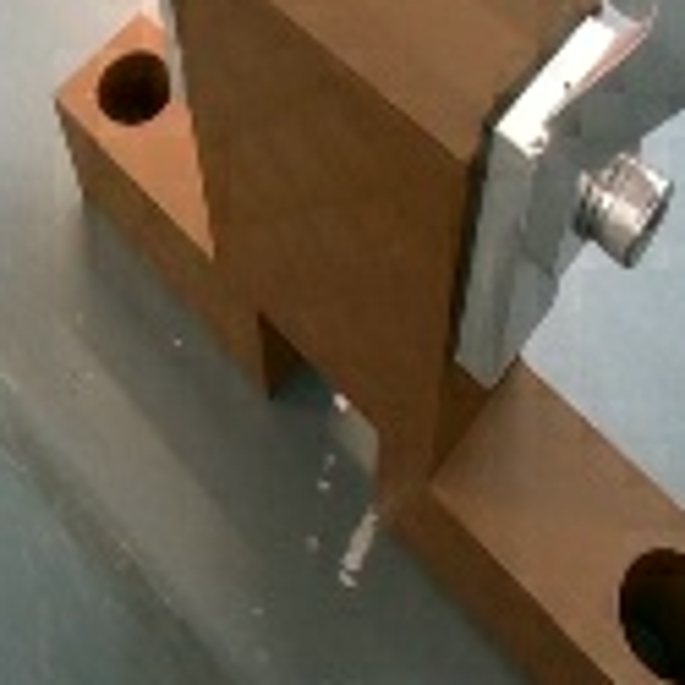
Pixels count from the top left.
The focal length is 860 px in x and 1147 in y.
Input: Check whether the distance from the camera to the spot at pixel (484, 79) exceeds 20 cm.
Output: No.
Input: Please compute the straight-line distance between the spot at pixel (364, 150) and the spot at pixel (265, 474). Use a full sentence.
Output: The direct distance between the spot at pixel (364, 150) and the spot at pixel (265, 474) works out to 9.4 cm.
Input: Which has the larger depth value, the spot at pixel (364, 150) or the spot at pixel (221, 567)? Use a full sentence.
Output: Between the spot at pixel (364, 150) and the spot at pixel (221, 567), the more distant from the lens is the spot at pixel (221, 567).
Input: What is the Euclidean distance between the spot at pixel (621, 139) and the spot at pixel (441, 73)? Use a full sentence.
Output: The segment joining the spot at pixel (621, 139) and the spot at pixel (441, 73) has a length of 2.4 cm.
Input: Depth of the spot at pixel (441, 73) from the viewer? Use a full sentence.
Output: The depth of the spot at pixel (441, 73) is 11.5 cm.
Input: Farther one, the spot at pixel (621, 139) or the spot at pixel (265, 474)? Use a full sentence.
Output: Ranking the spot at pixel (621, 139) and the spot at pixel (265, 474) by depth, the farther comes out as the spot at pixel (265, 474).
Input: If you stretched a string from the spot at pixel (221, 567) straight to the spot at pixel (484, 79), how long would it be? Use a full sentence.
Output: The segment joining the spot at pixel (221, 567) and the spot at pixel (484, 79) has a length of 11.2 cm.
